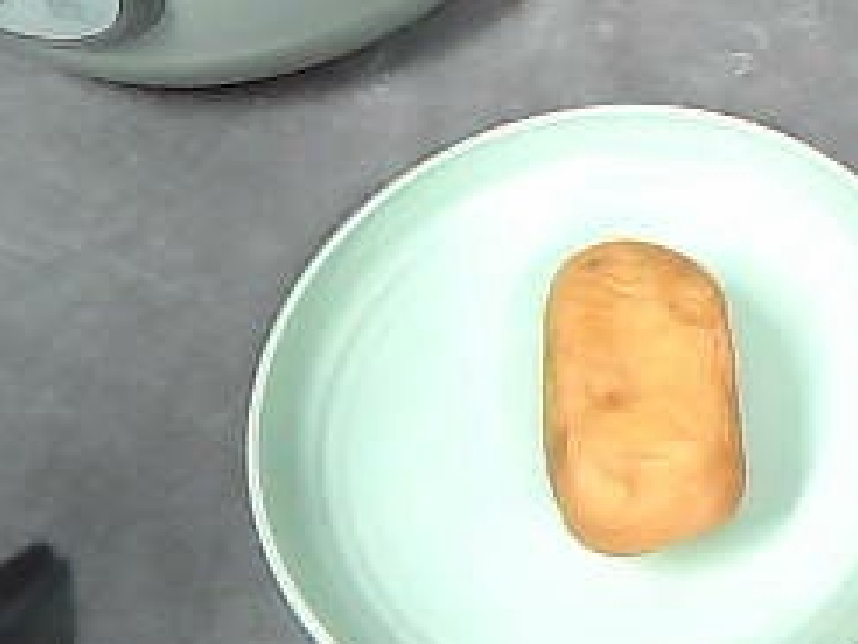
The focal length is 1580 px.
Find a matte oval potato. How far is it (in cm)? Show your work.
Location: (642, 372)
Edges: (633, 241), (651, 552)
Size in the image = sqrt((651 - 633)^2 + (552 - 241)^2) = 312 px
Actual size ≈ 8.5 cm
Distance from the camera = focal length * actual size / size in the image = 1580 * 8.5 / 312 = 43.0 cm
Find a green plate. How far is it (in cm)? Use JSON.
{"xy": [425, 558], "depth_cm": 43.0}
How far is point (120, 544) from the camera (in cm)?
45.2
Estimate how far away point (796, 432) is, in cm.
43.8
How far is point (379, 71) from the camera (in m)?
0.543
